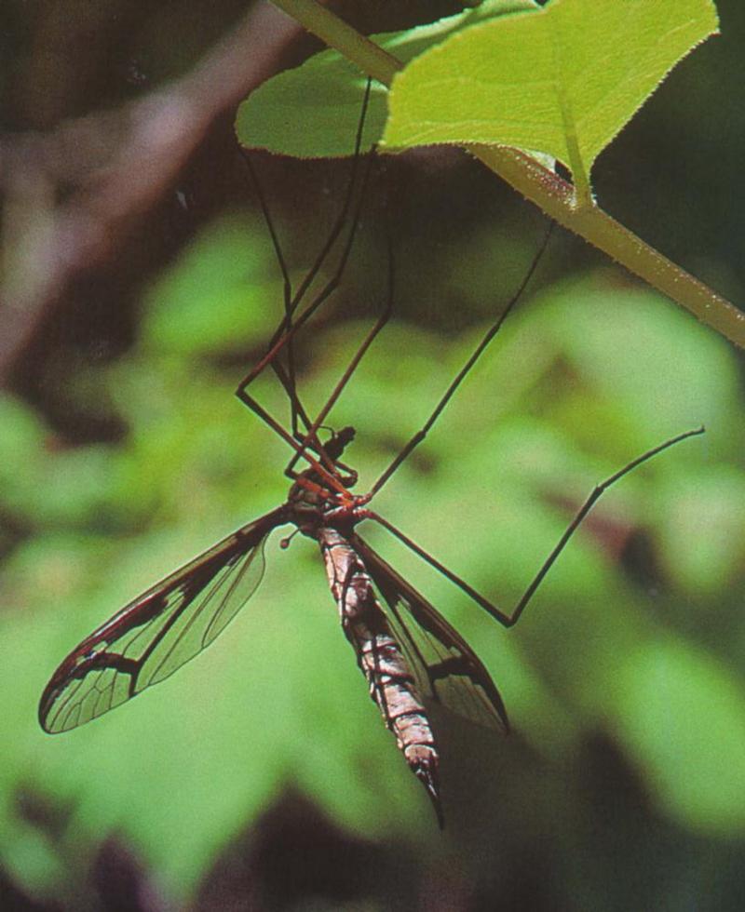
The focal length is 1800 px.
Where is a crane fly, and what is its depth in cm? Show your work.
Position in the image: (352, 565)
Edges: (73, 727), (548, 235)
Apparent size = sqrt((548 - 73)^2 + (727 - 235)^2) = 684 px
Real size ≈ 5.2 cm
Depth = focal length * real size / apparent size = 1800 * 5.2 / 684 = 13.7 cm
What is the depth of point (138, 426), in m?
0.167
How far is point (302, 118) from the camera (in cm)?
9.6
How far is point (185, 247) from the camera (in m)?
0.162
